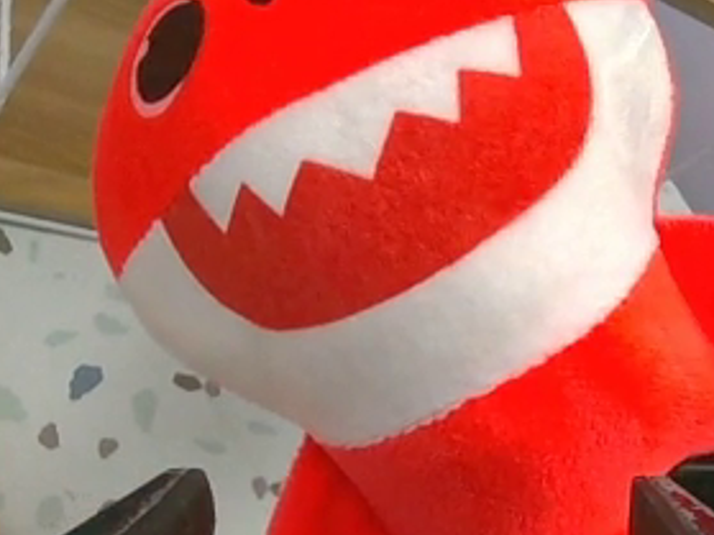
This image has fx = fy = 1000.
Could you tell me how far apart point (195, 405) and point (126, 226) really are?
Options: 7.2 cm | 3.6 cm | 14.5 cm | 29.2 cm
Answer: 29.2 cm
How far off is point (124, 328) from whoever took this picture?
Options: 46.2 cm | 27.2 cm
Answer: 46.2 cm
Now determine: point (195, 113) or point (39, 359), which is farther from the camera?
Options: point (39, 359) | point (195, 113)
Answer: point (39, 359)
